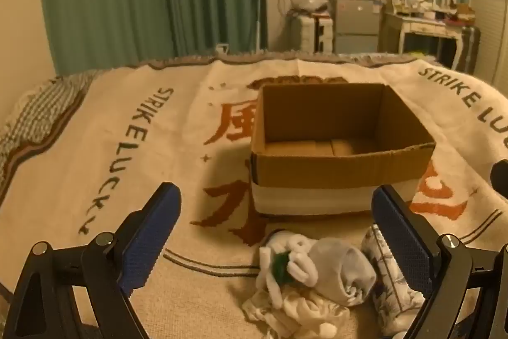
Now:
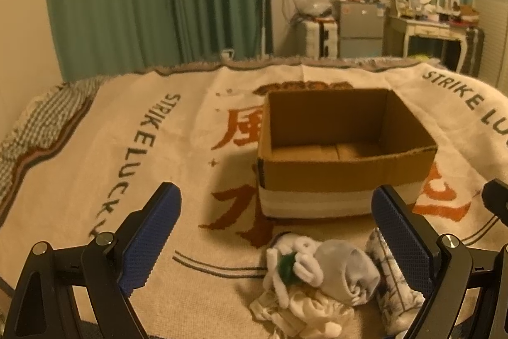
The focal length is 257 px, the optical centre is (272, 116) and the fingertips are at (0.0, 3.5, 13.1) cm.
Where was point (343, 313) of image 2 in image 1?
[338, 313]
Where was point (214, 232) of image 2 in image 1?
[206, 229]
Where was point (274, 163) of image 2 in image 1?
[267, 159]
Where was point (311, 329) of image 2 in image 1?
[306, 330]
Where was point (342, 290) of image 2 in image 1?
[337, 290]
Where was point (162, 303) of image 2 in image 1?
[153, 302]
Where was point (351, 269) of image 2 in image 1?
[346, 269]
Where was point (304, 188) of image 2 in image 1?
[298, 184]
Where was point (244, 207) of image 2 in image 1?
[236, 203]
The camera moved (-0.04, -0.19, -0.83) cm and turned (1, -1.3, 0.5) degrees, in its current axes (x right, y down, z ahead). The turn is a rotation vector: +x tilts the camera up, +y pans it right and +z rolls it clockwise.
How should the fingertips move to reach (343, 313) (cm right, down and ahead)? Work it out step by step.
Same point in image 1: (338, 313)
Lens distortion: too large to triangulate
Estimated depth: about 17.7 cm
Right of the camera: about 6.4 cm
Down from the camera: about 17.9 cm
From the fingertips = (right, down, depth) - fingertips = (6.4, 17.9, 17.7) - (0.0, 3.5, 13.1) = (6.4, 14.4, 4.6) cm
Would closing now pinch that exact spot? no
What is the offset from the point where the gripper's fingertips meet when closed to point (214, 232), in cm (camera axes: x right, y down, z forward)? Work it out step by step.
Same point in image 1: (206, 229)
Lens distortion: too large to triangulate
Estimated depth: about 29.8 cm
Right of the camera: about -7.4 cm
Down from the camera: about 14.7 cm
From the fingertips = (right, down, depth) - fingertips = (-7.4, 14.7, 29.8) - (0.0, 3.5, 13.1) = (-7.4, 11.2, 16.7) cm
Would closing now pinch that exact spot? no
